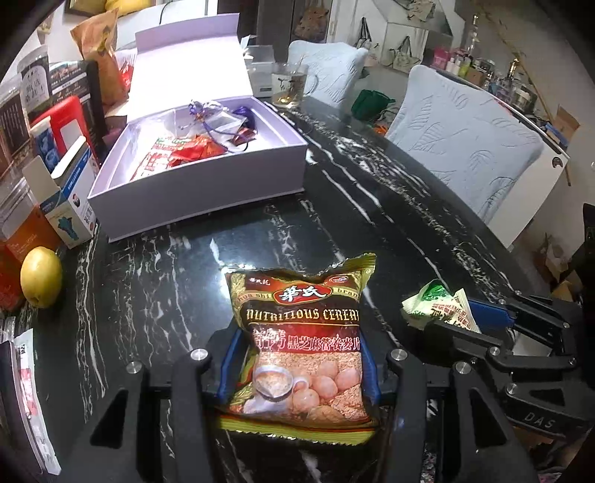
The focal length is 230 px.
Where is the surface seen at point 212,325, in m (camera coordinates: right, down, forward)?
(-0.058, 0.052, 0.147)

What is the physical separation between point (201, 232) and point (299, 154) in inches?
4.73

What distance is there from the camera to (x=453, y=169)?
1.516 ft

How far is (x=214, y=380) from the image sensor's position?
6.7cm

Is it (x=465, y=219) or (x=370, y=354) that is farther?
(x=465, y=219)

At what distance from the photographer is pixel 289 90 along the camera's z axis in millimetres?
417

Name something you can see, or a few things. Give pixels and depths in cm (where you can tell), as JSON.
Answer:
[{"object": "open lilac box", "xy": [201, 193], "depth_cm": 19.5}, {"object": "glass mug", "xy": [292, 86]}, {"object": "yellow fruit", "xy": [41, 277]}, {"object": "black marble table", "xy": [167, 297], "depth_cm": 15.5}]

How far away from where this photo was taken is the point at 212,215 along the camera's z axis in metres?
0.21

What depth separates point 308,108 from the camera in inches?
18.31

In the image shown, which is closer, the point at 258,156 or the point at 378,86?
the point at 258,156

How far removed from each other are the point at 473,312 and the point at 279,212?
7.61 inches

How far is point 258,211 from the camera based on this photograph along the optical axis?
22.2 cm

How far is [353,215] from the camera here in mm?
231

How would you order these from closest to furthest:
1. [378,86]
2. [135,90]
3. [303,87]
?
[135,90]
[303,87]
[378,86]

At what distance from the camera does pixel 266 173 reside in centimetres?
21.1

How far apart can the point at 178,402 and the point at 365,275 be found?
0.10 metres

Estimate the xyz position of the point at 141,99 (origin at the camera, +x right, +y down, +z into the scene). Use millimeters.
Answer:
(-264, -260, 256)

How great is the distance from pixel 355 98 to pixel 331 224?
222.8 centimetres
